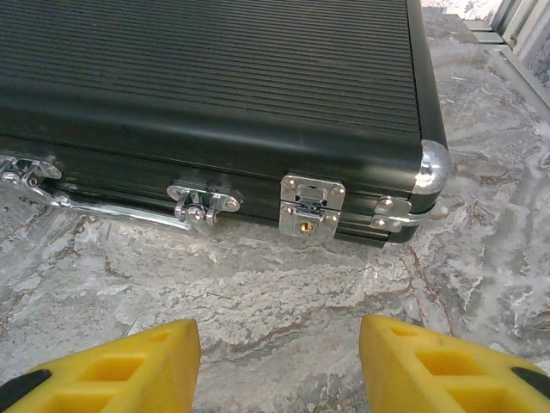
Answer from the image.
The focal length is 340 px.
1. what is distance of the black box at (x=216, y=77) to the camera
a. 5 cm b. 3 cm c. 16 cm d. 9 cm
c.
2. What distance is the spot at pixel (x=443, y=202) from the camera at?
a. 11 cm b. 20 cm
b.
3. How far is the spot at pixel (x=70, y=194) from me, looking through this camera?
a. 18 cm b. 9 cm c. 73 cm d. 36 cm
a.
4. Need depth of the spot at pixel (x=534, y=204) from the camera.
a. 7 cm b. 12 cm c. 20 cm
c.
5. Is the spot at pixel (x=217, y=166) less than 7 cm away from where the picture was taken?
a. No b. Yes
a.
